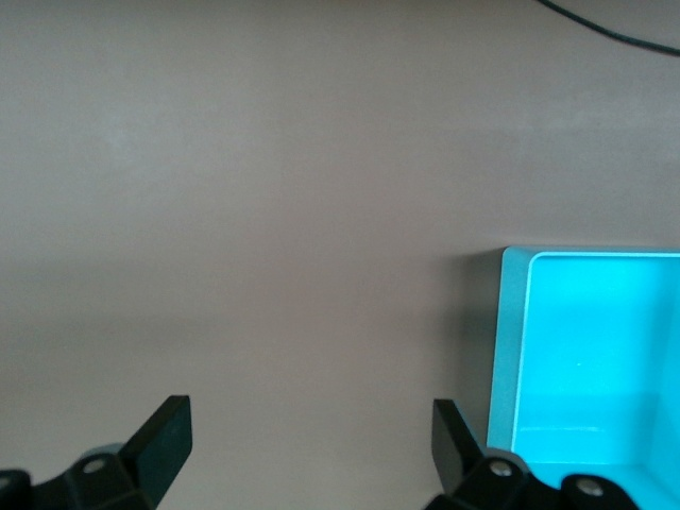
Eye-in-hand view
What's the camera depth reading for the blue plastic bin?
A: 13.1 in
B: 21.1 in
B
